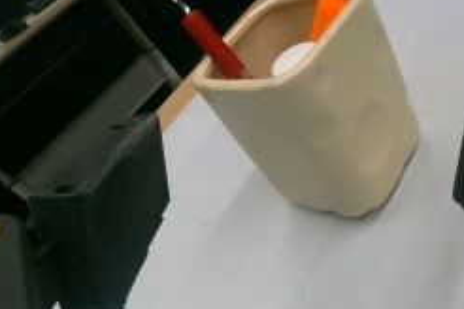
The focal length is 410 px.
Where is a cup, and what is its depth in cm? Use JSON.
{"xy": [315, 110], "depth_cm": 18.4}
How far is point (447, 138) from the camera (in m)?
0.254
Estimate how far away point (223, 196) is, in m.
0.320
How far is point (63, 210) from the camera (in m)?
0.071
